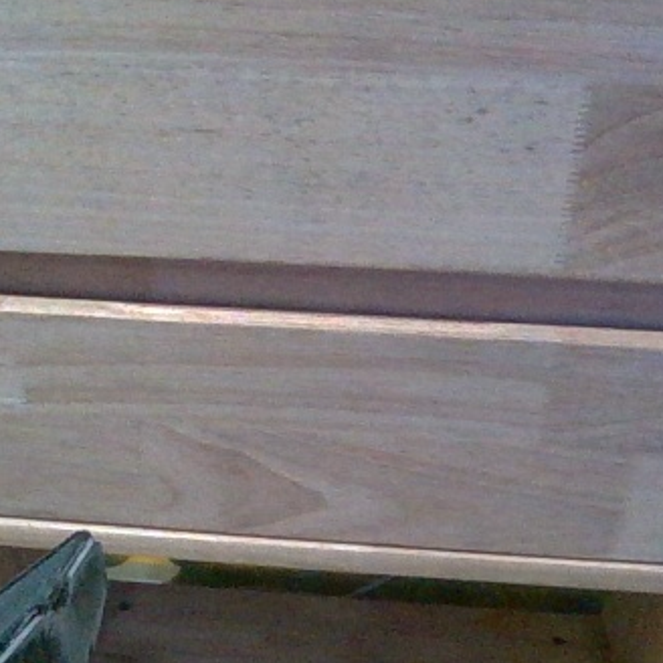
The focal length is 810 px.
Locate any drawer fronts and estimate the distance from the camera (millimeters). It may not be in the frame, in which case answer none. <334, 419>, 390 mm
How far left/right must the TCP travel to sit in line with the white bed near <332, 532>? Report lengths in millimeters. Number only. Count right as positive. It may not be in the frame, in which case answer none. none
